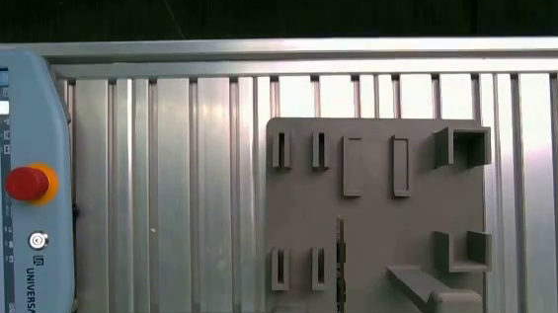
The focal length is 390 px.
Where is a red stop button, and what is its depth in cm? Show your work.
Pixel: (27, 183)
Opposite edges: (27, 167), (27, 199)
Span in pixels = 199 - 167 = 32 px
Real span ≈ 2.7 cm
Distance from the camera = focal length · real span / span in pixels = 390 · 2.7 / 32 = 32.9 cm
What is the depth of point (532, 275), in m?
0.377
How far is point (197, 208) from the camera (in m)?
0.375
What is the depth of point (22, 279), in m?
0.338
